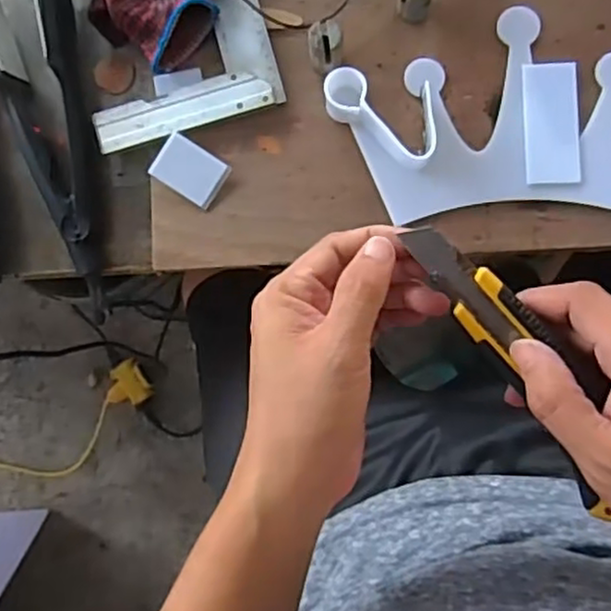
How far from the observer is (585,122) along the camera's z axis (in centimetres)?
51.5

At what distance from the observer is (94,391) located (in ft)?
4.26

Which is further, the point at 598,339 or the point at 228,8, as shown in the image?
the point at 228,8

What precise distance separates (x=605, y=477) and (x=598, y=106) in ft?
1.05

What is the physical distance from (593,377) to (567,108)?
10.60 inches

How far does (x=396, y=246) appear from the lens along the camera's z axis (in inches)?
13.49

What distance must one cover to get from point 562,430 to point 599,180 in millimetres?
270

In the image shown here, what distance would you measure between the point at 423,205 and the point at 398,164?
37 mm

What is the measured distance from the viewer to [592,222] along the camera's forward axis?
52.0 centimetres

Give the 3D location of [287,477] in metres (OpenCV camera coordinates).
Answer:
(-0.009, 0.075, 0.315)

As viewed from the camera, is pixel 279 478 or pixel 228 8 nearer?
pixel 279 478

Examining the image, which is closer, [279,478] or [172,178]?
[279,478]

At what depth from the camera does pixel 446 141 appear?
0.52 m

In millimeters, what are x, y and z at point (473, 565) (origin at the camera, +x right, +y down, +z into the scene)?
(90, 138, 392)

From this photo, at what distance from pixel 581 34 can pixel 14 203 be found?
0.49 m

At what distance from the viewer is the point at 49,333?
1296 millimetres

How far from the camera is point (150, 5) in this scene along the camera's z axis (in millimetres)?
517

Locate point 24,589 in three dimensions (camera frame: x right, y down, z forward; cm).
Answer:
(-46.2, 45.9, 116.0)

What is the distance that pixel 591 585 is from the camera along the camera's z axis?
37.0 centimetres

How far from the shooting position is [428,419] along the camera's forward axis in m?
0.53

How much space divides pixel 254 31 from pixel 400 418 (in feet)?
1.05

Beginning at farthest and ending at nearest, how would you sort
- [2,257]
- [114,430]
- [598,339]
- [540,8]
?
[114,430] > [2,257] > [540,8] > [598,339]

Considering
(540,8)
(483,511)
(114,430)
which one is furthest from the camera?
(114,430)
